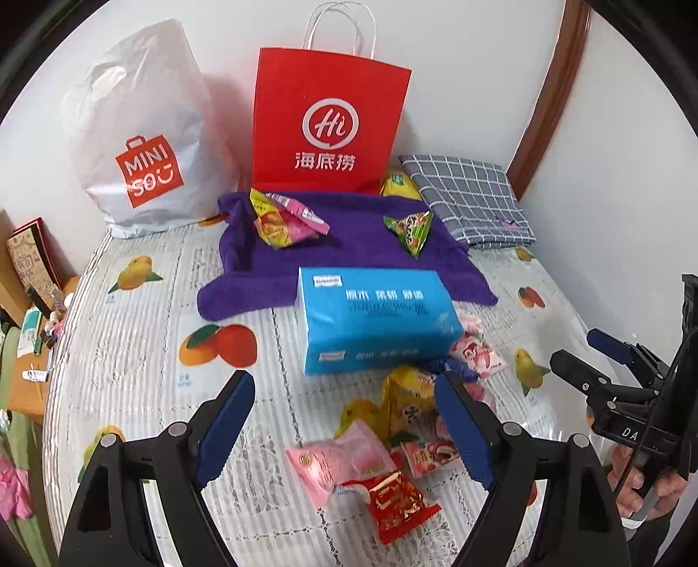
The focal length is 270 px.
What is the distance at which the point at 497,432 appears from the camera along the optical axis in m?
0.067

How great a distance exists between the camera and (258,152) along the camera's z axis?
1.113ft

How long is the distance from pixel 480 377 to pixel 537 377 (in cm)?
12.1

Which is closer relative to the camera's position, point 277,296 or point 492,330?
point 277,296

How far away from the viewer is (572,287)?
0.517 metres

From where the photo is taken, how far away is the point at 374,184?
436 millimetres

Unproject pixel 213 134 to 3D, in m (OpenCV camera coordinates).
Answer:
(-0.179, -0.232, 0.285)

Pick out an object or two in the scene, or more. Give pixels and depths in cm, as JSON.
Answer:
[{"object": "red paper bag", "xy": [327, 122], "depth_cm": 32.7}, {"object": "pink-yellow snack pack", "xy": [284, 220], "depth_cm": 31.6}, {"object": "green triangular pack", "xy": [410, 230], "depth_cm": 37.7}, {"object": "purple towel", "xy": [349, 257], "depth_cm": 36.3}, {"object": "yellow pack", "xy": [399, 186], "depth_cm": 46.8}, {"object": "white MINISO bag", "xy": [144, 144], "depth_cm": 22.8}]

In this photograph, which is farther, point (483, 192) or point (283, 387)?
point (483, 192)

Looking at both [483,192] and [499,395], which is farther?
[483,192]

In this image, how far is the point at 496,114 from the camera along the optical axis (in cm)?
45.5

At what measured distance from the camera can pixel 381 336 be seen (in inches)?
8.82

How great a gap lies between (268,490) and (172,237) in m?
0.361

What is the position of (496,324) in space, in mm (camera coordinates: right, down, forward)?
(218, 30, 338)

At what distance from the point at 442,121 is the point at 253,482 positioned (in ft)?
2.219

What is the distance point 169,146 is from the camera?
248 millimetres

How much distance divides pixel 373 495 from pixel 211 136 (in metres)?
0.437

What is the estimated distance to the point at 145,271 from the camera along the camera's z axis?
287mm
